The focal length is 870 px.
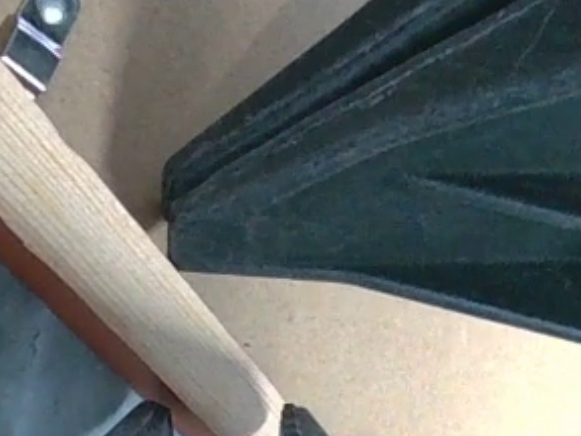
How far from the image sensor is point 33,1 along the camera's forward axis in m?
0.120

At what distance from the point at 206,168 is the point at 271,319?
47mm

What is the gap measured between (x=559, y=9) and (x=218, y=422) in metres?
0.084

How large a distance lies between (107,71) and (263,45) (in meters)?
0.032

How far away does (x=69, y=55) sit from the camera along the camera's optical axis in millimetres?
127

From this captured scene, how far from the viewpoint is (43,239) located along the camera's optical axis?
0.385ft

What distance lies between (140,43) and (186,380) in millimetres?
53

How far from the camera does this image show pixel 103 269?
0.124 meters

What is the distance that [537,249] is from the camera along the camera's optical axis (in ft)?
0.448

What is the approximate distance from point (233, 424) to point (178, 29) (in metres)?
0.066

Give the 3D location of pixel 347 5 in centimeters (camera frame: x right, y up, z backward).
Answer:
(1.0, 3.9, -16.8)

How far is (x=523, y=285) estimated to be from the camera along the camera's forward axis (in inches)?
5.37

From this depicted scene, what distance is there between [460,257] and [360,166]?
1.11 inches

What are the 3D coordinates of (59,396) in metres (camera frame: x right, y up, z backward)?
(-0.039, -0.030, -0.143)

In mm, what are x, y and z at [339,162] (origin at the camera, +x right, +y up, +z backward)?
(6, 7, -116)

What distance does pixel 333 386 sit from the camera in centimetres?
18.5

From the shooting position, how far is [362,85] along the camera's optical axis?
12.2cm

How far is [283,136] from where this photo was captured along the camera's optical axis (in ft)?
0.403
